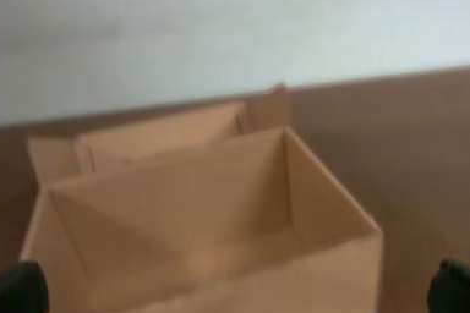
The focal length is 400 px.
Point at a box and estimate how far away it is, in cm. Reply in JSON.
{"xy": [207, 248], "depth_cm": 35.1}
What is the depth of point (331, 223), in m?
0.268
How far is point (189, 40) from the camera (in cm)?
59.1
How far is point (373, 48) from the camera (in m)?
0.607
